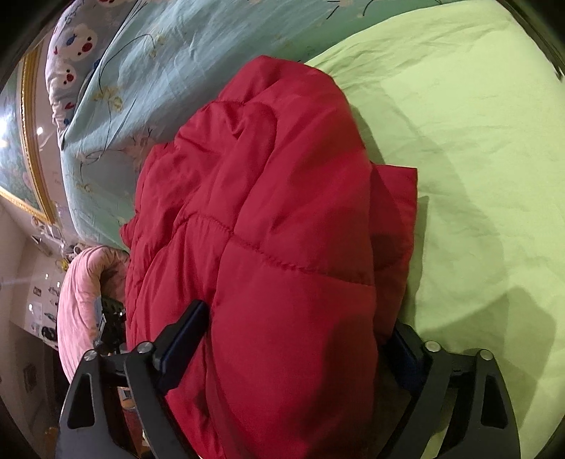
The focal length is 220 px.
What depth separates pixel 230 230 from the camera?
0.325ft

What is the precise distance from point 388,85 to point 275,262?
0.526ft

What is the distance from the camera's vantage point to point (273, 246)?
0.264 ft

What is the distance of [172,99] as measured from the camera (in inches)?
7.81

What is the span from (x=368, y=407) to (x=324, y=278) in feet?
0.187

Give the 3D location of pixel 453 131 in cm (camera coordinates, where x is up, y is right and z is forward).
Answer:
(6.2, 9.5, 8.5)

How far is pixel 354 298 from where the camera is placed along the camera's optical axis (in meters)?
0.072

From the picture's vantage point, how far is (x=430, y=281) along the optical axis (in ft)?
0.277

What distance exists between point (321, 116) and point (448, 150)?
73 millimetres

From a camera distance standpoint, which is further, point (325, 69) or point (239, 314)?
point (325, 69)

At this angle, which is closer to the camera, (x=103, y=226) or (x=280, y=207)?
(x=280, y=207)

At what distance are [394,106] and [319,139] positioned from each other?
0.287 feet

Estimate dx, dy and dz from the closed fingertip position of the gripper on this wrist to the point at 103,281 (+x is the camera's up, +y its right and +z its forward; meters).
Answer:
(-0.120, -0.696, 0.475)

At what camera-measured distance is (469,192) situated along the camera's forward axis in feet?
0.251

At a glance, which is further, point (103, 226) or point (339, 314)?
point (103, 226)

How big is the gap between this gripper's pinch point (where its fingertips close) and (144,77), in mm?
303

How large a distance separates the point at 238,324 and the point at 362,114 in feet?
0.530

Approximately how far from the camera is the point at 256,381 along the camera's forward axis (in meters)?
0.067

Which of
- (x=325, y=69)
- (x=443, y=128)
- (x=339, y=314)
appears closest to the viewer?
(x=339, y=314)

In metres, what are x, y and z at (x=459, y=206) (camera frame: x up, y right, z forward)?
(0.016, 0.084, 0.080)

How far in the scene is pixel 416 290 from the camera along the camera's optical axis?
8.8 cm

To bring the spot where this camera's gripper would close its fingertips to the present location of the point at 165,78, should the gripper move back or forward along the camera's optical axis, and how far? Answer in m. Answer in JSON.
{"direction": "forward", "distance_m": 0.047}

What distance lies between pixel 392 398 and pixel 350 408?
35mm

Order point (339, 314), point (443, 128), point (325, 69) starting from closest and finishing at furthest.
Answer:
point (339, 314)
point (443, 128)
point (325, 69)

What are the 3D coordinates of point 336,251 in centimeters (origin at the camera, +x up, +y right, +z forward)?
(-0.4, 1.7, 7.3)

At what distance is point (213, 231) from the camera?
0.104 meters

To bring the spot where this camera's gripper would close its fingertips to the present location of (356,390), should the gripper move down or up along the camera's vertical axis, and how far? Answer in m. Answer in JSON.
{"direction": "down", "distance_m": 0.019}
